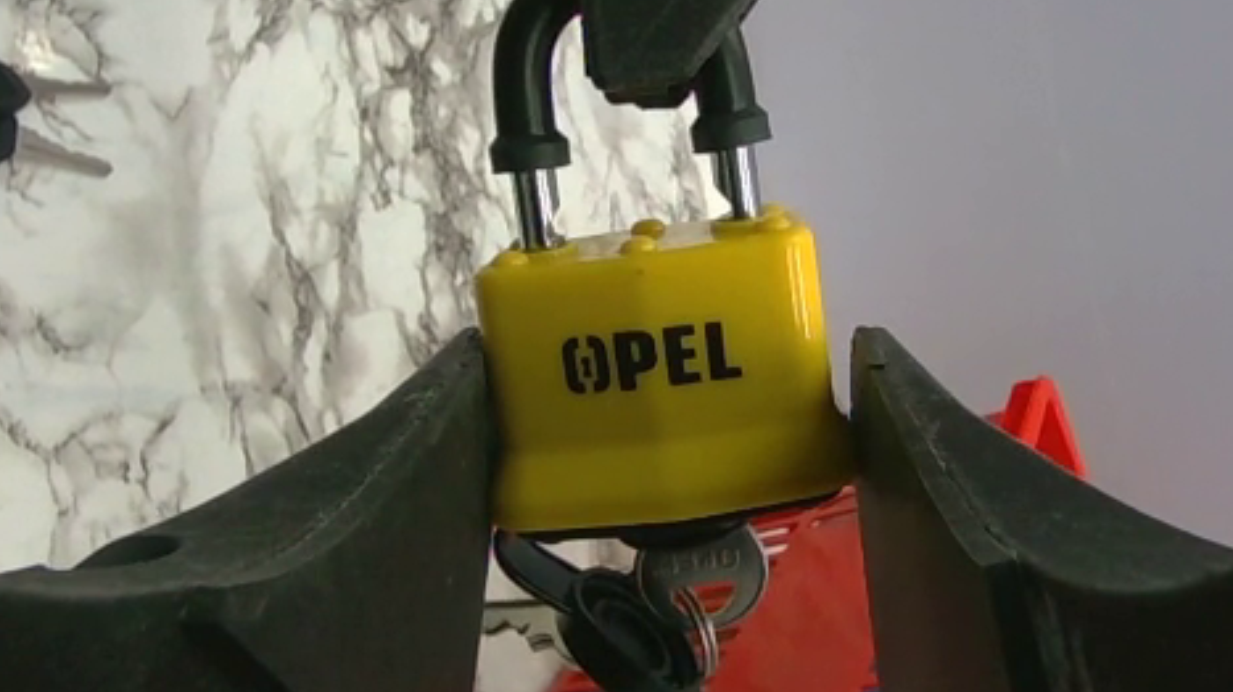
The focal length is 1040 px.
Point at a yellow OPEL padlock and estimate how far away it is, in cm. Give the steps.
Position in the image: (658, 376)
Opposite edges: (506, 251), (806, 228)
Size in the image = √((806 - 506)² + (251 - 228)²) = 301 px
Real size ≈ 3.8 cm
Depth = focal length × real size / size in the image = 1040 × 3.8 / 301 = 13.1 cm
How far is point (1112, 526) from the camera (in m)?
0.078
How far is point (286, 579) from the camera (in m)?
0.073
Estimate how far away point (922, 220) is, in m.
0.733
